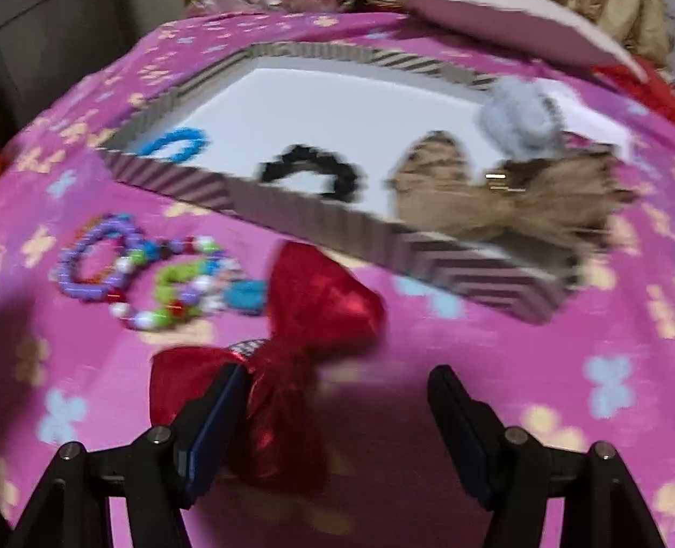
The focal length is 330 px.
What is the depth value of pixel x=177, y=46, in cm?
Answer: Approx. 46.6 cm
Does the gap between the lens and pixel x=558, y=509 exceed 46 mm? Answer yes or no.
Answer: Yes
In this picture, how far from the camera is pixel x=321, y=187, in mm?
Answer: Approx. 202 mm
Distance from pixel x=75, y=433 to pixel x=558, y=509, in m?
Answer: Approx. 0.242 m
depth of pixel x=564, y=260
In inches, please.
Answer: Approx. 5.5 in
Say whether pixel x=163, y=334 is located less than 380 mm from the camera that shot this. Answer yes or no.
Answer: Yes
